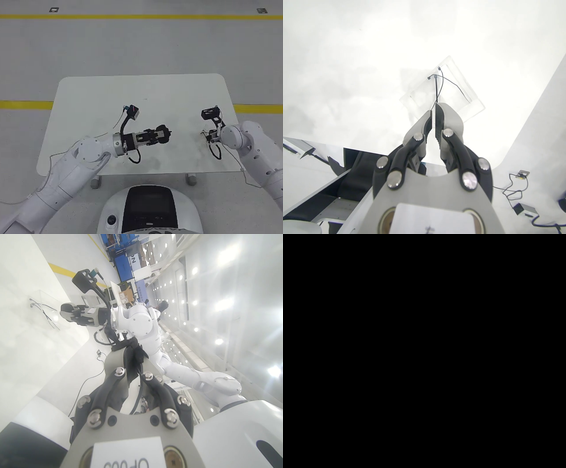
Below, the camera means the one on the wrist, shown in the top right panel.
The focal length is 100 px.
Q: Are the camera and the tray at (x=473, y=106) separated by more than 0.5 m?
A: no
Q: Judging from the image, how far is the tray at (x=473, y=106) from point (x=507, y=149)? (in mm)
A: 138 mm or so.
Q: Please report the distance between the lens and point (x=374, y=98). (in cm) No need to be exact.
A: 19 cm, roughly.
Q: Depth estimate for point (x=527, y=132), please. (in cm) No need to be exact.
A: It's about 96 cm away.
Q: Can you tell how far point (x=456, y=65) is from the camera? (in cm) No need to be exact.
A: Estimated at 17 cm.
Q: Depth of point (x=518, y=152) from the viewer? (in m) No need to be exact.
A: The camera is 1.04 m from point (x=518, y=152).
